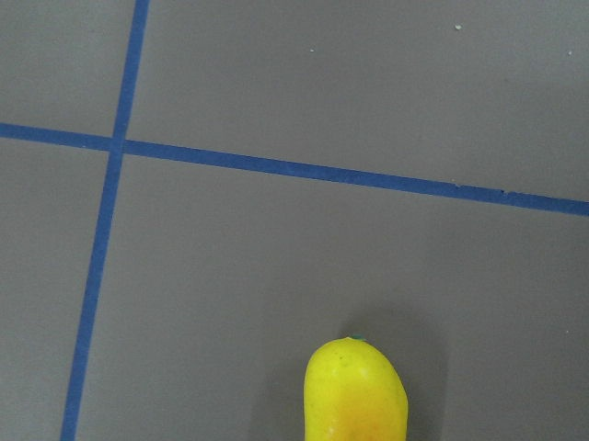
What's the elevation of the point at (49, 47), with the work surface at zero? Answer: 0.0 cm
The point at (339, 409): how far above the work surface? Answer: 5.4 cm
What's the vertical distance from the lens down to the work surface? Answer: 29.0 cm
